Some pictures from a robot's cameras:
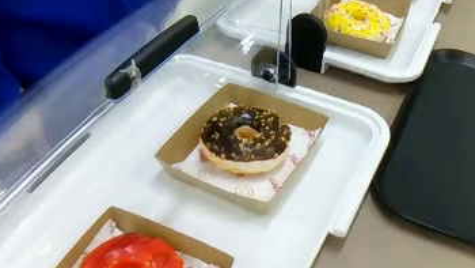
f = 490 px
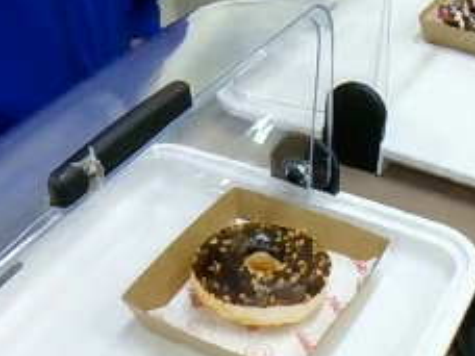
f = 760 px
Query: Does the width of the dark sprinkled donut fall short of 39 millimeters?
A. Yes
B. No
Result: B. No
